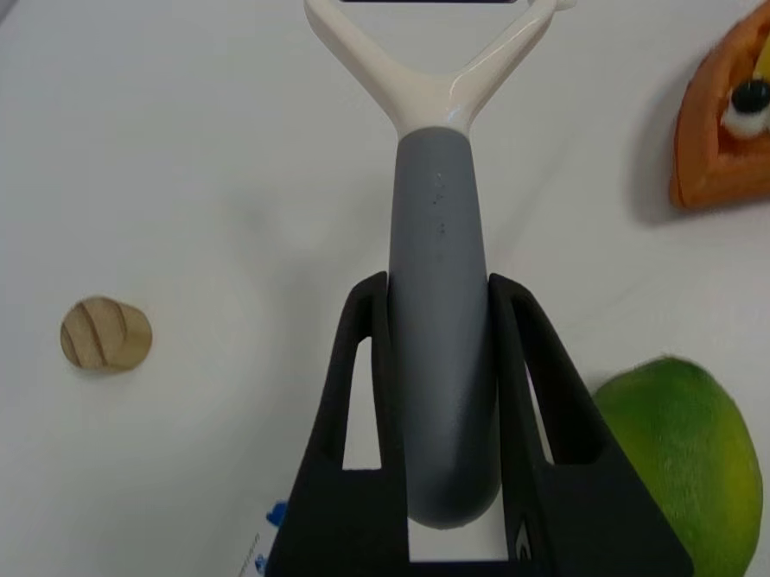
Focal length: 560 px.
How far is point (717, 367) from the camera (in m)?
0.227
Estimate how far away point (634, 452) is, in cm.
17.0
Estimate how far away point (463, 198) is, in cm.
12.6
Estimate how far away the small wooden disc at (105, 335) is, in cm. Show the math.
True size ≈ 3.1 cm
Edge pixels: (103, 369), (109, 299)
Size in the image = √((109 − 103)² + (369 − 299)²) = 70 px
Distance from the camera = focal length × true size / size in the image = 560 × 3.1 / 70 = 24.8 cm
